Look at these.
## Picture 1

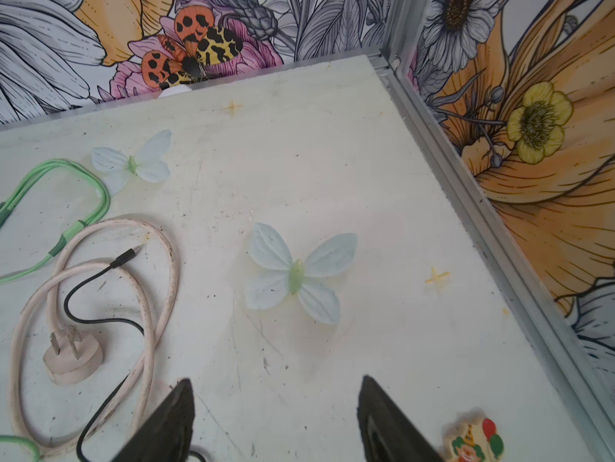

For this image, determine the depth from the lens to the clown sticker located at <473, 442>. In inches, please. approximately 7.1in
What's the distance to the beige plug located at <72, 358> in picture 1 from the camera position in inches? approximately 6.9in
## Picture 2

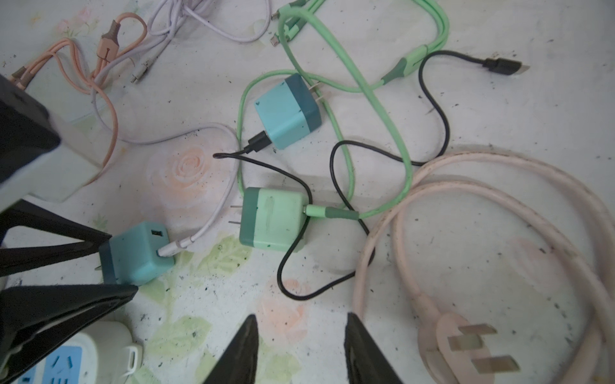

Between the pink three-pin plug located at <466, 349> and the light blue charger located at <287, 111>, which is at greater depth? the light blue charger
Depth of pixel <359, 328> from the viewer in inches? approximately 3.2in
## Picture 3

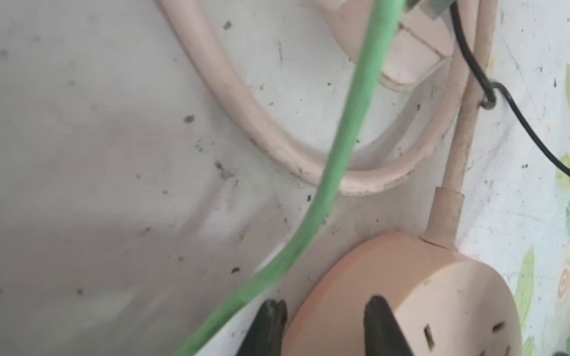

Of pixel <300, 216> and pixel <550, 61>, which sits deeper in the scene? pixel <550, 61>
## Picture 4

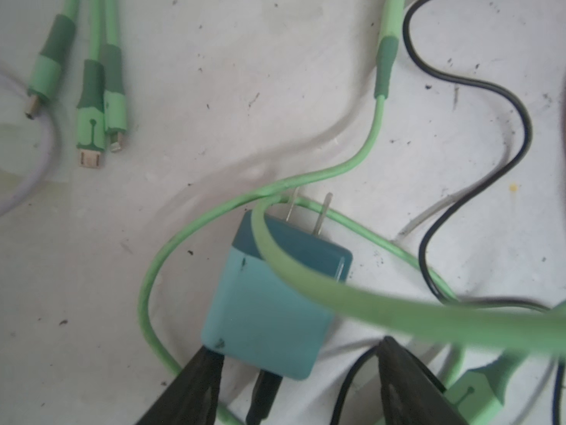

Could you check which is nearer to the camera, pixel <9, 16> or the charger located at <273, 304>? the charger located at <273, 304>
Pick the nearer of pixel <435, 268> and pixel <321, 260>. pixel <321, 260>
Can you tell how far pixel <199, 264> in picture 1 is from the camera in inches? approximately 9.4in
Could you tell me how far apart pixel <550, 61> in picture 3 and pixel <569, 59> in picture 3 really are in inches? approximately 1.3in
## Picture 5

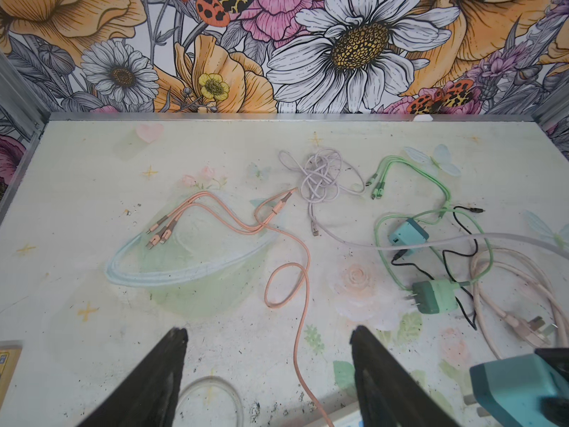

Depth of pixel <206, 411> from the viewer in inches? approximately 11.1in
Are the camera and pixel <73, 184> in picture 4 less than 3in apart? no
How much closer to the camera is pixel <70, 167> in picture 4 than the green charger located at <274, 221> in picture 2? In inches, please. 1.6in
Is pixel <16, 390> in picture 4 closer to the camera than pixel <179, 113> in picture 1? yes
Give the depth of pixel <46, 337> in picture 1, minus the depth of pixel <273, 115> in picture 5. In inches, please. -13.3in
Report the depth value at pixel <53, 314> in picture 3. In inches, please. approximately 3.4in
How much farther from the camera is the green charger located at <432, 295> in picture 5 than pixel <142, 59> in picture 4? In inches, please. 9.7in
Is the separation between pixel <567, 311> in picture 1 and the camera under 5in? no
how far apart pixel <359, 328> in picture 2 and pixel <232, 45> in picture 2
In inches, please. approximately 10.7in
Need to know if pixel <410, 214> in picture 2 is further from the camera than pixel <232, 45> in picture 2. no
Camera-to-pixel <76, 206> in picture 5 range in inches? approximately 14.3in
